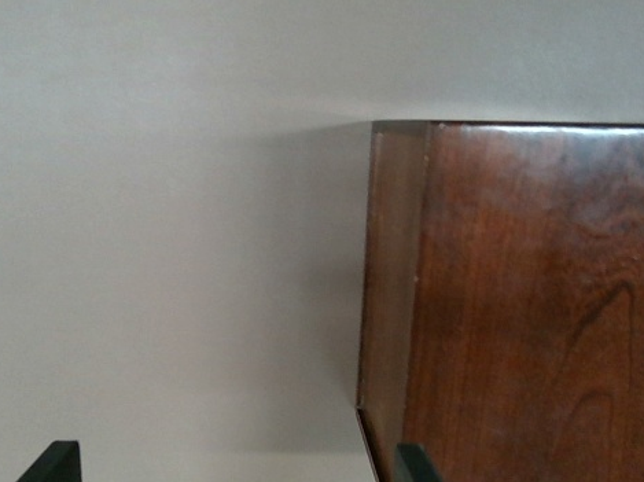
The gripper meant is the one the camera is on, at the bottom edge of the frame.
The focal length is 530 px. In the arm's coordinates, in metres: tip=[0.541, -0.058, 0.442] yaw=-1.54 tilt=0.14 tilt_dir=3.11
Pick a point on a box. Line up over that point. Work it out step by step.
Box: at (555, 334)
Going straight down, the gripper lands at: (264, 233)
Gap right in the image ≈ 0.226 m
Gap up in the image ≈ -0.048 m
Image right, in the arm's axes = (cos(yaw), sin(yaw)) = (cos(-1.54), sin(-1.54)) = (0.031, -1.000)
Image up, in the arm's axes = (-sin(yaw), cos(yaw)) = (1.000, 0.031)
Move = gap right × image right + gap up × image up = 0.226 × (0.031, -1.000) + (-0.048) × (1.000, 0.031) = (-0.041, -0.227) m
Goal = tip + move = (0.541, -0.058) + (-0.041, -0.227) = (0.500, -0.285) m
Length of the move = √((-0.041)² + (-0.227)²) = 0.231 m
Lined up before the move (within 0.02 m)? 0.231 ≥ 0.02, so no
